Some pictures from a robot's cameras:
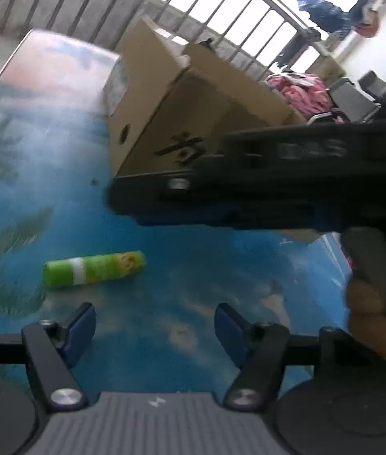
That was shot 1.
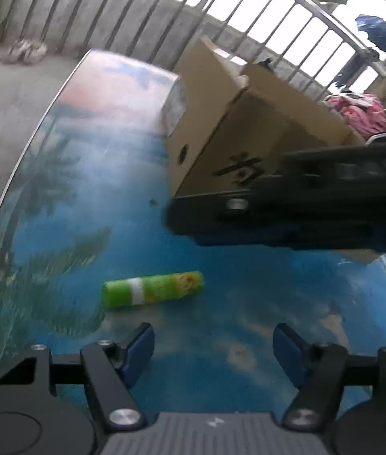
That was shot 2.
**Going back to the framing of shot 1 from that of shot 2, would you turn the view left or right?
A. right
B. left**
A. right

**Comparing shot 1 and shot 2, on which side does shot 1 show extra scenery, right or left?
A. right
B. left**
A. right

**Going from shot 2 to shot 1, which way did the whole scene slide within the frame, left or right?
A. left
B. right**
A. left

